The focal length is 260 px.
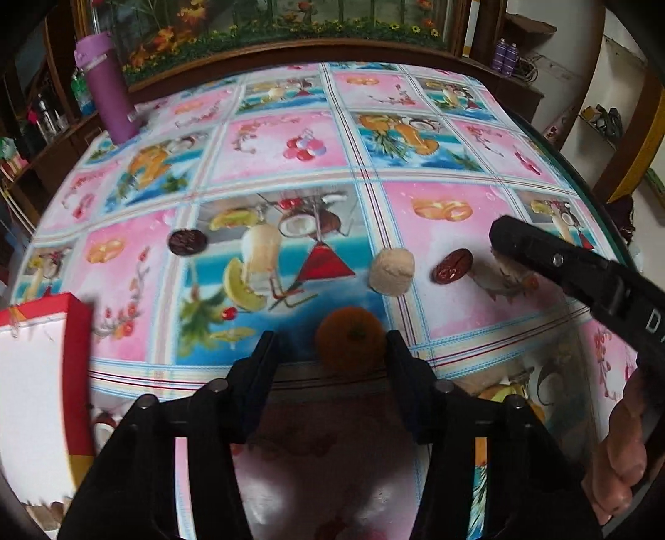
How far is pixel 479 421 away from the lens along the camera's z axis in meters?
0.058

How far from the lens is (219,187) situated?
7.51 inches

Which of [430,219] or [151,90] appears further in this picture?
[151,90]

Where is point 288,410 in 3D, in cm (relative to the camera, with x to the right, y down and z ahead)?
(-2.0, 6.6, 11.0)

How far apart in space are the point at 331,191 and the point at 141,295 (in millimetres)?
157

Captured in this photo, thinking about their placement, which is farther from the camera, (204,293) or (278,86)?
(278,86)

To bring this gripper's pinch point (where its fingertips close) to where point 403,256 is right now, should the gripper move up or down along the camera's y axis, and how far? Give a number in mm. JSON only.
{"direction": "up", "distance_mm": 44}

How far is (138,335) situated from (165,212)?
0.106 metres

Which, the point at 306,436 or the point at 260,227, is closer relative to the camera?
the point at 306,436

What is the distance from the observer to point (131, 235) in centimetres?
16.8

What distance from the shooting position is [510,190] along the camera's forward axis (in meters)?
0.200

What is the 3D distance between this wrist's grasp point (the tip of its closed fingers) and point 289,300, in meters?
0.032

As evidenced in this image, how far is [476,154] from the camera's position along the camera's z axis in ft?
0.755

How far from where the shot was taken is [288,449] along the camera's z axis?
0.100 metres

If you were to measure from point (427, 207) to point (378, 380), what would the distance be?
0.130 metres

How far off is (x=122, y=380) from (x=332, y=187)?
0.664 ft

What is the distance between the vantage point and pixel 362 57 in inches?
31.89

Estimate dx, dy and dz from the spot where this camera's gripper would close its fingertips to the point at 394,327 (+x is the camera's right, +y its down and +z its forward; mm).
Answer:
(35, -6, 2)

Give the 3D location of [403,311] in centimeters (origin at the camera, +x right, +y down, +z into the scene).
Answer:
(4.1, 2.1, 13.7)

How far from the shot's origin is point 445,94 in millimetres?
319

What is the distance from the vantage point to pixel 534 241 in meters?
0.077

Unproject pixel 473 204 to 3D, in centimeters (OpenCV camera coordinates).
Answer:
(12.0, -5.8, 18.4)

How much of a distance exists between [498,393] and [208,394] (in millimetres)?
144

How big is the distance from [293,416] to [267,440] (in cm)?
1.8

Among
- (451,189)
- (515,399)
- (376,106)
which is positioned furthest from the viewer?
(376,106)

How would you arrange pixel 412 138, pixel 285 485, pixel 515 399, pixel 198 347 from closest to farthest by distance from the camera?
pixel 515 399 < pixel 285 485 < pixel 198 347 < pixel 412 138

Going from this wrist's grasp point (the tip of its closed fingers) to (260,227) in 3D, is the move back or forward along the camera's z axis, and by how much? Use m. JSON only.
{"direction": "forward", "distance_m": 0.037}
